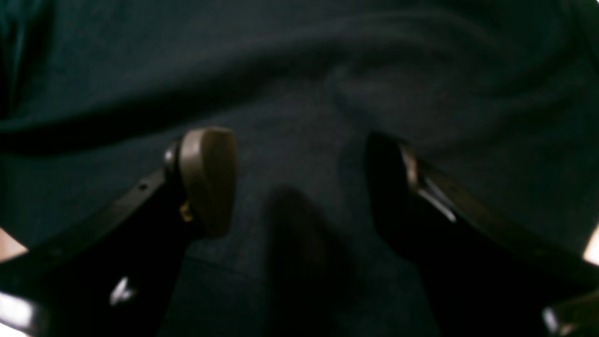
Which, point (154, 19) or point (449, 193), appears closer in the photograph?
point (449, 193)

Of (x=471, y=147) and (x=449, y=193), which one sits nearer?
(x=449, y=193)

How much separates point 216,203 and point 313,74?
0.334 ft

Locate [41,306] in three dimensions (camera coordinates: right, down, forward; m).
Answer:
(-0.045, 0.024, 0.043)

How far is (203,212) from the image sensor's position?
0.271 ft

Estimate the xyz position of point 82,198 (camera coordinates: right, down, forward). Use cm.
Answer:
(-12.2, 1.6, 14.3)

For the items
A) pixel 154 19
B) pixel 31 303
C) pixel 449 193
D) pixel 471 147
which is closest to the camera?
pixel 31 303

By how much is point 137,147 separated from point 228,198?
8.6 centimetres

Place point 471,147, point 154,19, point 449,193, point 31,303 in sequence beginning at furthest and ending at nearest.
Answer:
point 154,19
point 471,147
point 449,193
point 31,303

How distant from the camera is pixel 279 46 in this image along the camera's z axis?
15.2cm

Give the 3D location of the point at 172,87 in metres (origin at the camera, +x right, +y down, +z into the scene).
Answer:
(-0.070, -0.044, 0.140)

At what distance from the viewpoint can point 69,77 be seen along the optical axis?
0.195 metres

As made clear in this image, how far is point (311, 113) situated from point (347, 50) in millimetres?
42

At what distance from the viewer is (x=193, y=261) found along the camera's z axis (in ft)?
0.488

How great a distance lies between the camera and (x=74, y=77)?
194 millimetres

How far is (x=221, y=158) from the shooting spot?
0.088 meters

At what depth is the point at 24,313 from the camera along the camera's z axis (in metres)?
0.042

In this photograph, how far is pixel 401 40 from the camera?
14.3cm

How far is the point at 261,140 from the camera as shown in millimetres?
147

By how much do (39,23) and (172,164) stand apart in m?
0.255

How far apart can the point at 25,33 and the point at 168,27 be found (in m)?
0.129

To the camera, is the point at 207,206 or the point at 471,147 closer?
the point at 207,206

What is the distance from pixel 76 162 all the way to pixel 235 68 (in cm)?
10.8
